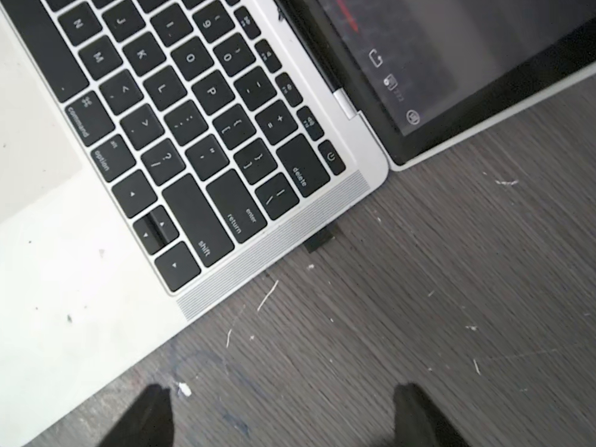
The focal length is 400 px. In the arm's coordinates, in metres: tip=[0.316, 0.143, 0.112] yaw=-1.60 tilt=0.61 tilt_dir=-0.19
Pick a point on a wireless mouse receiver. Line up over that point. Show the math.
Wireless mouse receiver: at (320, 240)
Going straight down, the gripper lands at: (268, 317)
Error right in the image ~ 0.024 m
Error up in the image ~ 0.035 m
Image right, in the arm's axes = (cos(yaw), sin(yaw)) = (cos(-1.60), sin(-1.60)) = (-0.029, -1.000)
Image up, in the arm's axes = (-sin(yaw), cos(yaw)) = (1.000, -0.029)
Move = error right * image right + error up * image up = 0.024 * (-0.029, -1.000) + 0.035 * (1.000, -0.029) = (0.034, -0.025) m
Target = tip + move = (0.316, 0.143) + (0.034, -0.025) = (0.350, 0.118) m
Length of the move = sqrt(0.034**2 + (-0.025)**2) = 0.042 m
Lined up before moving (within 0.02 m)? 0.042 >= 0.02, so no
